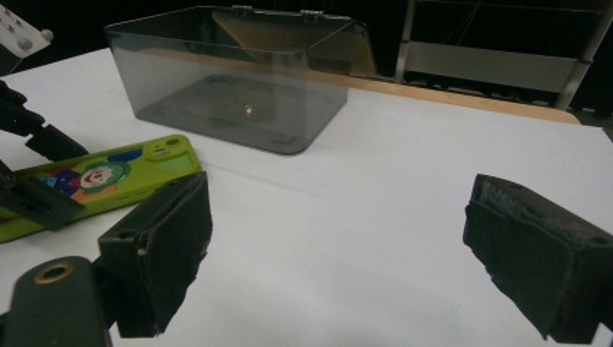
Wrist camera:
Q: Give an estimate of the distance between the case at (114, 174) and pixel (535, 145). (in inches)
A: 15.7 inches
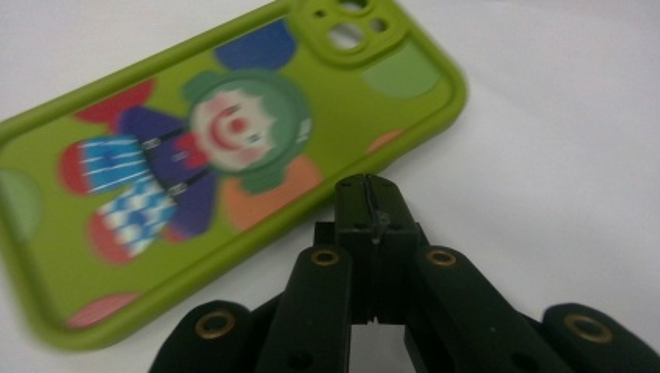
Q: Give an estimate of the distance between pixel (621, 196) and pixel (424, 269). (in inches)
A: 4.1 inches
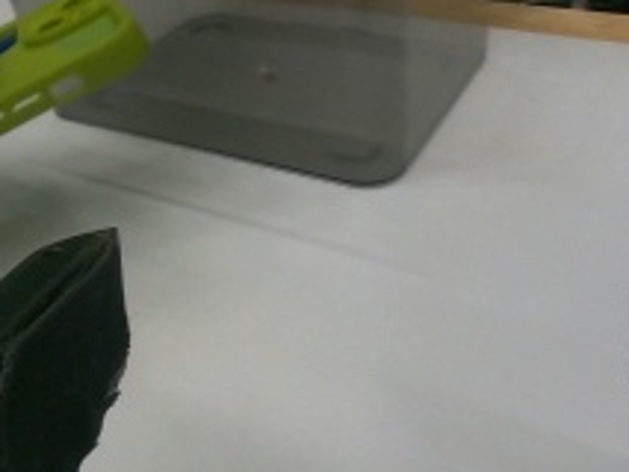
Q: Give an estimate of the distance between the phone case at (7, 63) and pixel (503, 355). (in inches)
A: 8.4 inches
